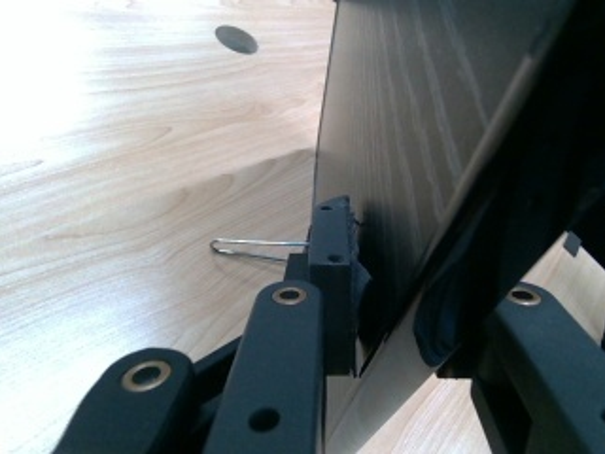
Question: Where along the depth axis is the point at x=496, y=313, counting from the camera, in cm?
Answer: 7.0

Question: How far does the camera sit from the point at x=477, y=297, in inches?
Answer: 2.4

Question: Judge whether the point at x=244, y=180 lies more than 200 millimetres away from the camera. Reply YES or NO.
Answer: YES.

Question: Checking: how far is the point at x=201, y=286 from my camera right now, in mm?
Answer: 284

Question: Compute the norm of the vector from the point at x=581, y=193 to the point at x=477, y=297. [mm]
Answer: 23

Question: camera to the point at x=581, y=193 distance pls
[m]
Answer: 0.045

